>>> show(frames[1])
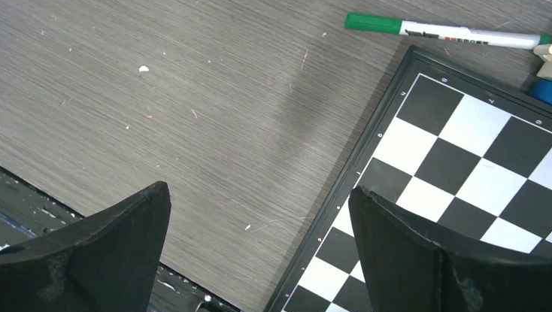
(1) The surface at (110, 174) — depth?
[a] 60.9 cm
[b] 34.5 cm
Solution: b
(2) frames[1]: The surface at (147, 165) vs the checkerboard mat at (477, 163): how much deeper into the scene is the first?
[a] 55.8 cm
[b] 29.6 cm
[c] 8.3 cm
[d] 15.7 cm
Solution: c
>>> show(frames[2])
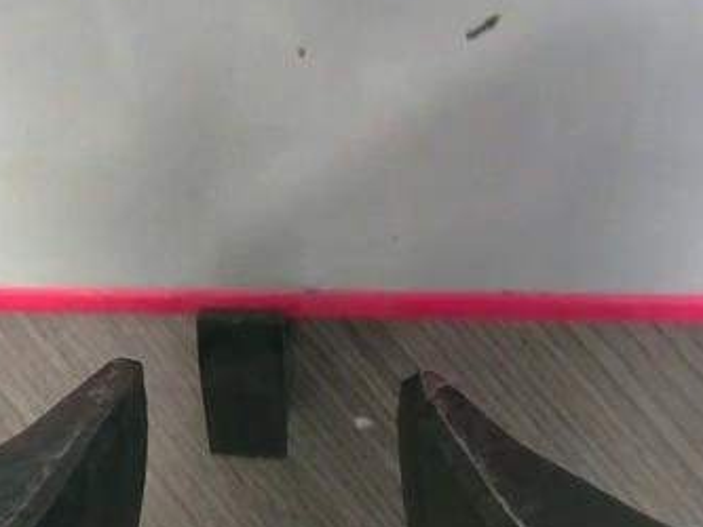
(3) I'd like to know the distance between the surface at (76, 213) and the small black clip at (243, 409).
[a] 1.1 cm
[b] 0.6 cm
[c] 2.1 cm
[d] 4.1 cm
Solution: d
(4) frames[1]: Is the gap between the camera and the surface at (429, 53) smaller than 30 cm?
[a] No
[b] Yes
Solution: b
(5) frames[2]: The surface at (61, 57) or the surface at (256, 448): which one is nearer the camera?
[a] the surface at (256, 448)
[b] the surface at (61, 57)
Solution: b
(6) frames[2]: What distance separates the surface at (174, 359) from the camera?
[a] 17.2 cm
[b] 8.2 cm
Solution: a
